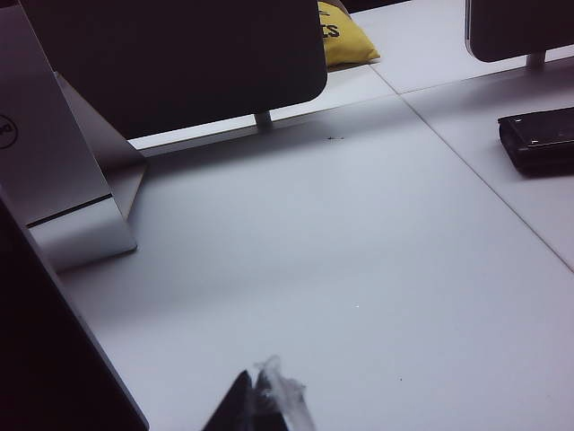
1. Along the gripper's pointing direction, how far is the fingertip plane from the stand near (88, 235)? Measure in cm. Reply in plain English.
Approx. 24.2 cm.
2. fingertips to the oval logo, forward component along the tool axis only? Measure in cm. Reply in plain English.
Still 23.4 cm.
3. What's the horizontal offset of the oval logo from the tool tip in this view? Measure in cm. Reply in plain English.
About 21.4 cm to the left.
